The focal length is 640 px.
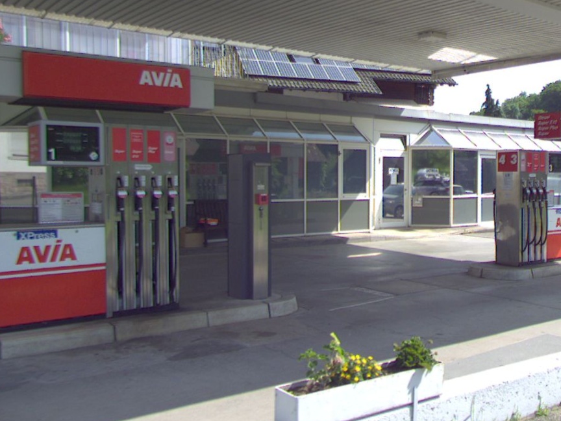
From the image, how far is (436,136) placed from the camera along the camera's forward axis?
19.2 metres

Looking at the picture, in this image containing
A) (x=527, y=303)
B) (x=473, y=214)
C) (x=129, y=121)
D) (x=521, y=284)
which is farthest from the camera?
(x=473, y=214)

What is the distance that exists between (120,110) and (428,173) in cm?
1308

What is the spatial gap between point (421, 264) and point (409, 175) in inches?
294

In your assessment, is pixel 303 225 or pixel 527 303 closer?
pixel 527 303

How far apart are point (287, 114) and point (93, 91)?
10501 millimetres

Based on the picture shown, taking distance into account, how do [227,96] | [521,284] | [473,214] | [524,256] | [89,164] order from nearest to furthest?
[89,164] < [521,284] < [524,256] < [227,96] < [473,214]

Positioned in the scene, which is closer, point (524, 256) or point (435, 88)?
point (524, 256)

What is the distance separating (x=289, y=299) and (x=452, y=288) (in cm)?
280

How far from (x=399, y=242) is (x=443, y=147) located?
440cm

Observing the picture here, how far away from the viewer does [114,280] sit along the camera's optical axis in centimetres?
743

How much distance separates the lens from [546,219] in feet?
35.5

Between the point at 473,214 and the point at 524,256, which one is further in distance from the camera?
the point at 473,214

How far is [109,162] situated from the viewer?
6.98 meters

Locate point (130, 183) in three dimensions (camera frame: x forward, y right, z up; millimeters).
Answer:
(14162, -3103, 548)

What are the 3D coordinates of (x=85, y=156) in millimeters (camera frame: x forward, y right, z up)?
(6730, -1901, 523)

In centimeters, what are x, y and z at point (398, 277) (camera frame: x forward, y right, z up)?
(1048, 196, -105)

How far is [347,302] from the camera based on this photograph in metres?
8.44

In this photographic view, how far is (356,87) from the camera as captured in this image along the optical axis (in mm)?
30832

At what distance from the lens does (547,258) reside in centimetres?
1078

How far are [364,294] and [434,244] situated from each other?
6781 mm

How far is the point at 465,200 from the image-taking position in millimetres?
19217

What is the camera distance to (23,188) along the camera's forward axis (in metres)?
13.3
